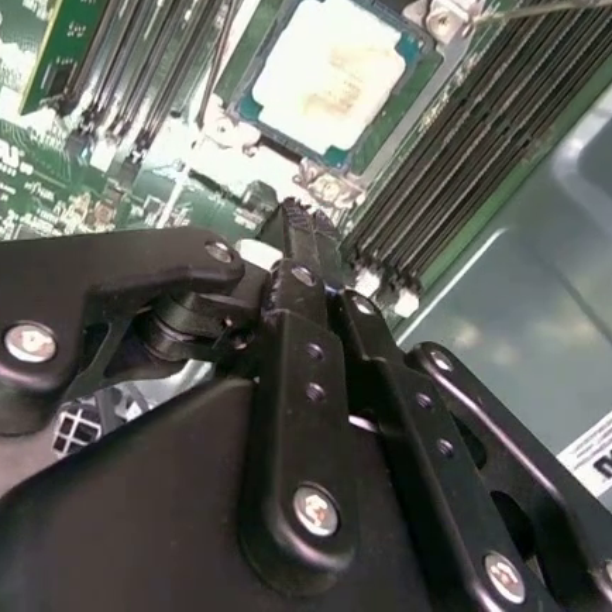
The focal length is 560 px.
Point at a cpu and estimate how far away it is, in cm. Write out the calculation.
Location: (334, 65)
Edge pixels: (290, 136), (368, 12)
Apparent size = sqrt((368 - 290)^2 + (136 - 12)^2) = 146 px
Real size: about 4.9 cm
Depth = focal length * real size / apparent size = 560 * 4.9 / 146 = 18.8 cm
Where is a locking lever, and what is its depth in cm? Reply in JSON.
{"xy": [578, 4], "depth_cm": 18.5}
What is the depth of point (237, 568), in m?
0.059
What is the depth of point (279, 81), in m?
0.194
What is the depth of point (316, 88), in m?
0.196
